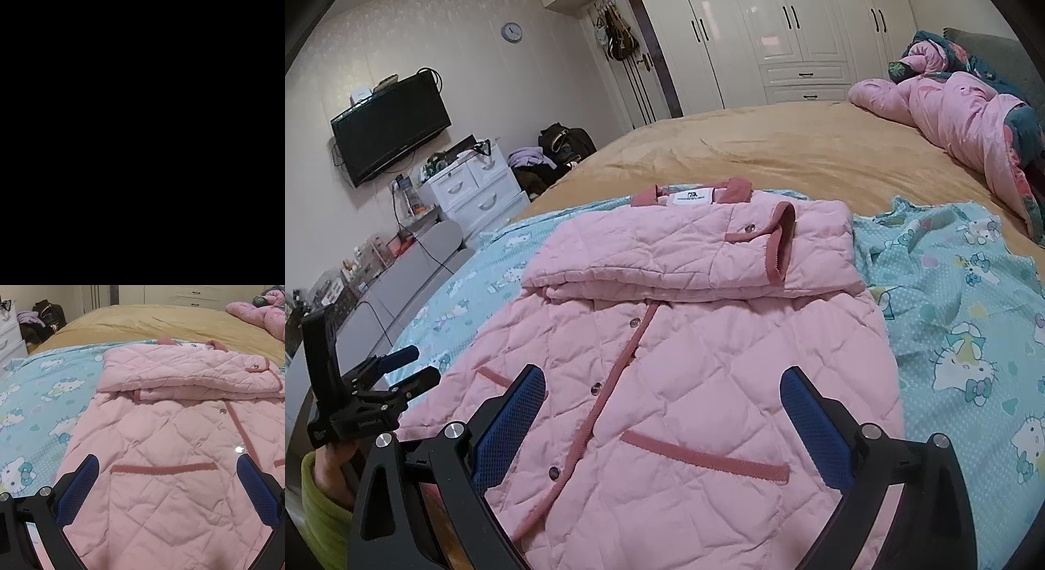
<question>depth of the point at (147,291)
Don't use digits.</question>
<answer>One thousand nine hundred forty-seven millimetres.</answer>
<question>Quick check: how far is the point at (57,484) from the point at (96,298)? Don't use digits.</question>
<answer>Three thousand three hundred twenty-five millimetres.</answer>
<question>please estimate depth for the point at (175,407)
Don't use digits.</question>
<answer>Three hundred sixteen millimetres.</answer>
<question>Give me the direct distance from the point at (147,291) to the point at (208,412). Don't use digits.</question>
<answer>Two thousand five hundred eighty-two millimetres.</answer>
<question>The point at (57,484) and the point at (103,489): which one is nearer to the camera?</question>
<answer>The point at (57,484).</answer>
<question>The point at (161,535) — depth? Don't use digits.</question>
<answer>One hundred sixty-three millimetres.</answer>
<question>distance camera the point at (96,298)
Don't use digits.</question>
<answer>Two thousand three hundred thirty-two millimetres.</answer>
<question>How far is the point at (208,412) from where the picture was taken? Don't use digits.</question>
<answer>Three hundred six millimetres.</answer>
